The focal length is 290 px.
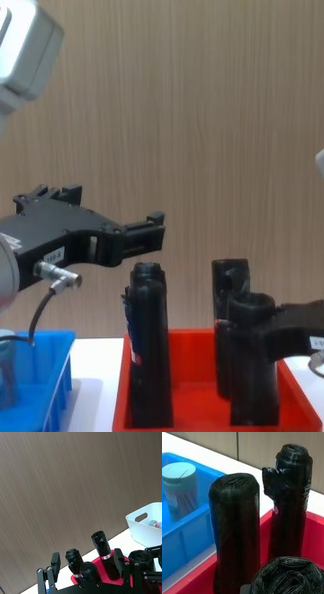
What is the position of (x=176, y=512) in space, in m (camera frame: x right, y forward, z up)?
(-0.096, 0.442, 0.001)

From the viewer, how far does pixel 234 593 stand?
280mm

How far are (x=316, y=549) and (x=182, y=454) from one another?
0.416 m

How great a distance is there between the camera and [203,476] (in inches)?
17.71

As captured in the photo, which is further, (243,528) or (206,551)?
(206,551)

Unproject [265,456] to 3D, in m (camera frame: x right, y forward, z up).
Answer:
(0.046, 0.579, 0.115)

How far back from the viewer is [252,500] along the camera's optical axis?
231 millimetres

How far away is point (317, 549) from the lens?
36.4 cm

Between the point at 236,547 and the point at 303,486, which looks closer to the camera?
the point at 236,547

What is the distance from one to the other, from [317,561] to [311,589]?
9.73 inches

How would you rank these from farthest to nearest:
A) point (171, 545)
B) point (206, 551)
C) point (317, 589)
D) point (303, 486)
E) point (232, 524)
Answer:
point (206, 551) > point (171, 545) > point (303, 486) > point (232, 524) > point (317, 589)

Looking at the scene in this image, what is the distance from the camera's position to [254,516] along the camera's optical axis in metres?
0.240

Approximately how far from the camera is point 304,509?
32.0 cm

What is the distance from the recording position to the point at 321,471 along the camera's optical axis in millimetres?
505

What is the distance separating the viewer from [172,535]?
0.344 metres

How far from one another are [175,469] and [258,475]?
0.675 ft

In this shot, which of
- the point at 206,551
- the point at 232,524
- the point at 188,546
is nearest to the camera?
the point at 232,524

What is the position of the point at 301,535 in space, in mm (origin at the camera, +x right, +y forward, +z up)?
(71, 342, -27)

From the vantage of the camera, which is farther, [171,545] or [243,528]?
[171,545]

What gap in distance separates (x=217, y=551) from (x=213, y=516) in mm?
37

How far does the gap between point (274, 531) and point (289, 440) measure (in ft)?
0.782

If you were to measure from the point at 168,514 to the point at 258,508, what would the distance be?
26.5 centimetres

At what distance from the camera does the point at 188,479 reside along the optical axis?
41.5cm
